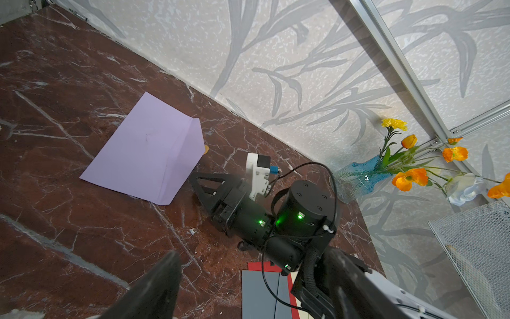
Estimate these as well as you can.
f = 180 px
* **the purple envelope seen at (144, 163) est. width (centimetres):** 14.4
